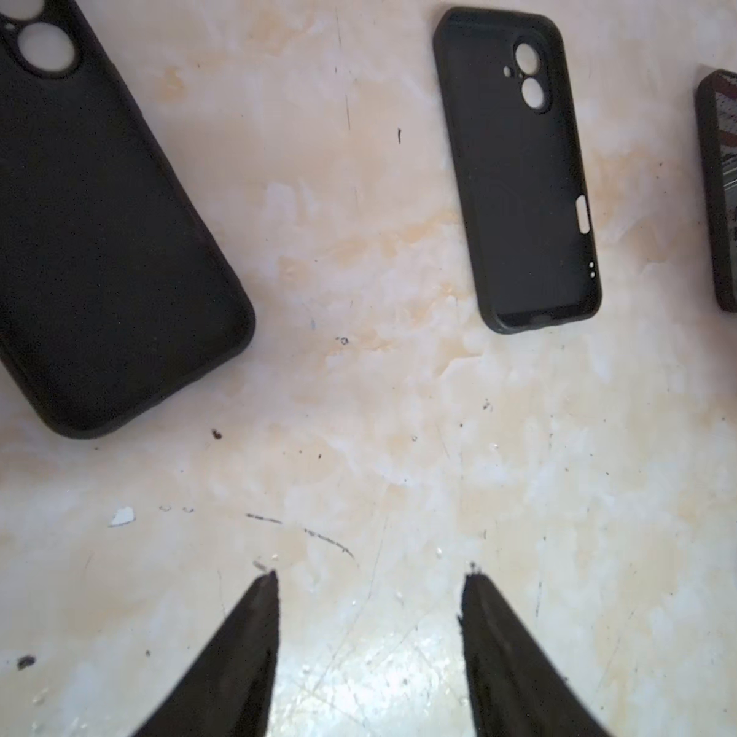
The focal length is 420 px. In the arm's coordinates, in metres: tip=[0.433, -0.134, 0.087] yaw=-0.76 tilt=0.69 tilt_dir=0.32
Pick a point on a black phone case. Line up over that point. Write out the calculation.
Black phone case: pixel (516, 147)
Going straight down, the gripper lands at: (296, 526)
Offset right in the picture ≈ 0.110 m
Offset up in the picture ≈ 0.171 m
Picture right, in the arm's axes = (cos(yaw), sin(yaw)) = (cos(-0.76), sin(-0.76)) = (0.725, -0.689)
Picture up, in the arm's axes = (-sin(yaw), cos(yaw)) = (0.689, 0.725)
Move = offset right × picture right + offset up × picture up = 0.110 × (0.725, -0.689) + 0.171 × (0.689, 0.725) = (0.198, 0.048) m
New position = tip + move = (0.433, -0.134) + (0.198, 0.048) = (0.631, -0.086) m
Distance to move = √(0.198² + 0.048²) = 0.204 m
Lined up before the move (within 0.02 m)? 0.204 ≥ 0.02, so no
